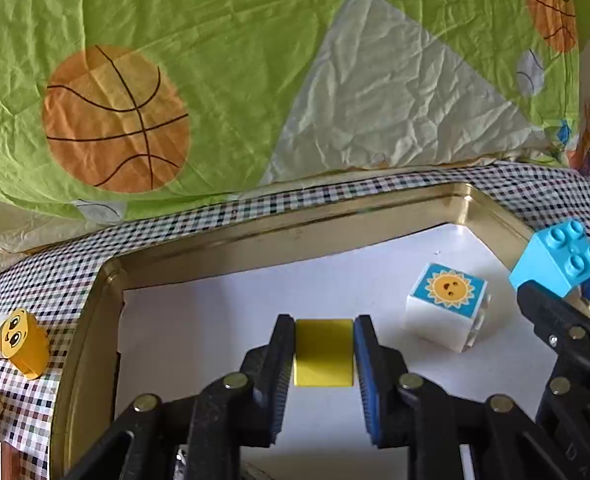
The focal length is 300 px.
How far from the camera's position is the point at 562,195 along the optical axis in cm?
25.0

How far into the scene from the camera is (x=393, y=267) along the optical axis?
0.209 m

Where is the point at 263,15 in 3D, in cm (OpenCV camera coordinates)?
(-3.2, -19.3, 20.6)

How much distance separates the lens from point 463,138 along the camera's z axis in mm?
304

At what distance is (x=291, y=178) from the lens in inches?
12.18

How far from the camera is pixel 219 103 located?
0.245m

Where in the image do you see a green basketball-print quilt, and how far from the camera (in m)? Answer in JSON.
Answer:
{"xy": [234, 36], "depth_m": 0.212}

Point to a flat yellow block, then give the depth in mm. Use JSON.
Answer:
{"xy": [323, 358], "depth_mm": 125}

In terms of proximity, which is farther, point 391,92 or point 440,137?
point 440,137

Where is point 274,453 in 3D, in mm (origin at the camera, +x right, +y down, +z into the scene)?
(-12, 104, 120)

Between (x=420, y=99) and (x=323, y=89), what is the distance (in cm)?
10.6

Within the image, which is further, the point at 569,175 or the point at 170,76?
the point at 569,175

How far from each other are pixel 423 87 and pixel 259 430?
1.055 ft

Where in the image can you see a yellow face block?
(23,343)

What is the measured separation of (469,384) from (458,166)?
284 mm

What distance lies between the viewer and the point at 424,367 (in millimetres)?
143

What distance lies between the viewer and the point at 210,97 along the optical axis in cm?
24.0

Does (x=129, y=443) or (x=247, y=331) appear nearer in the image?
(x=129, y=443)

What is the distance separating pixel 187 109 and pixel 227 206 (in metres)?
0.121

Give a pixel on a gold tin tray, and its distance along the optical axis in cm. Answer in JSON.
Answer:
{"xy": [283, 227], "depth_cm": 20.9}

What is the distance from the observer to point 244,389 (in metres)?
0.076
